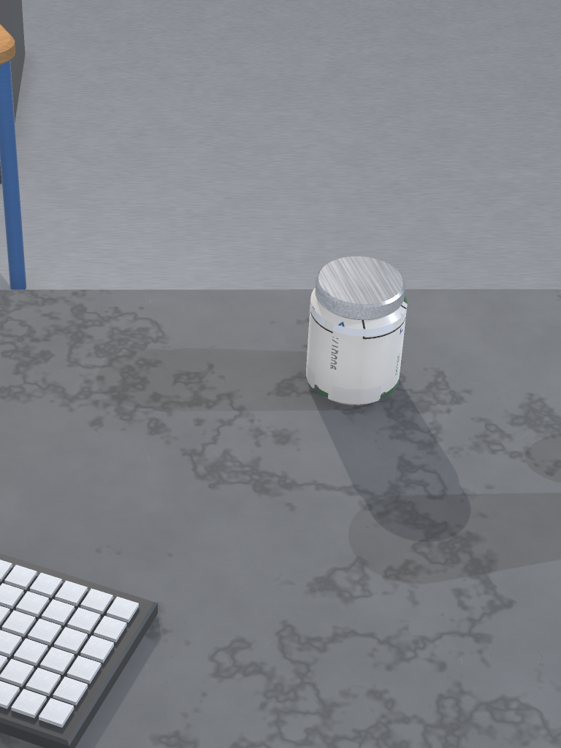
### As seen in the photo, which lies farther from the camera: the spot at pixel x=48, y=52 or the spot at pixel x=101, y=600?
the spot at pixel x=48, y=52

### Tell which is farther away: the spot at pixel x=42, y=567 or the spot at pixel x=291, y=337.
the spot at pixel x=291, y=337

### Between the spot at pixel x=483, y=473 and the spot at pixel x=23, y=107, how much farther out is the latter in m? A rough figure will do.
approximately 2.0m

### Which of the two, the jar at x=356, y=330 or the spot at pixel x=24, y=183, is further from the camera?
the spot at pixel x=24, y=183

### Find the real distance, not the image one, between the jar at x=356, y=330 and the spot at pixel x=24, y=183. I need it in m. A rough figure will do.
approximately 1.9m

